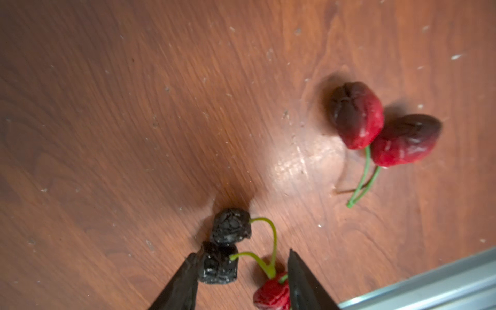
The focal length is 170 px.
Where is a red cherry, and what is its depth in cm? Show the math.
Position in the image: (357, 112)
Edge pixels: (339, 87), (373, 139)
Apparent size = √((373 − 339)² + (139 − 87)²) = 62 px
Real size ≈ 3.1 cm
Distance from the camera = focal length × real size ÷ apparent size = 170 × 3.1 ÷ 62 = 8.5 cm
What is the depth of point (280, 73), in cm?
9.6
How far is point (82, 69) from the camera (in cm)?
9.1
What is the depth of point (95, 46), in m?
0.088
